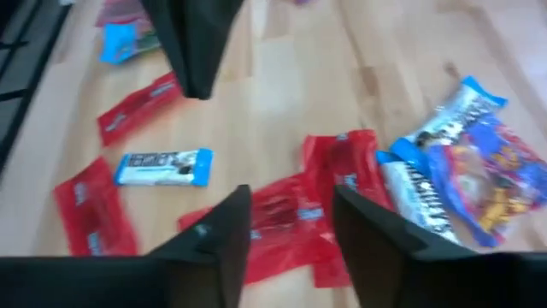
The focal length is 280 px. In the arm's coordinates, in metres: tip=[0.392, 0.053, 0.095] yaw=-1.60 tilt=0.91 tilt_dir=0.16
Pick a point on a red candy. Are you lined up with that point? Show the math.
Red candy: pixel (96, 222)
Going straight down, the gripper lands at: (321, 247)
Offset right in the image ≈ -0.185 m
Offset up in the image ≈ 0.027 m
Image right, in the arm's axes = (cos(yaw), sin(yaw)) = (cos(-1.60), sin(-1.60)) = (-0.029, -1.000)
Image up, in the arm's axes = (-sin(yaw), cos(yaw)) = (1.000, -0.029)
Move = offset right × image right + offset up × image up = -0.185 × (-0.029, -1.000) + 0.027 × (1.000, -0.029) = (0.032, 0.184) m
New position = tip + move = (0.392, 0.053) + (0.032, 0.184) = (0.424, 0.237) m
Length of the move = √(0.032² + 0.184²) = 0.187 m
Lined up (within 0.02 m)? 0.187 ≥ 0.02, so no
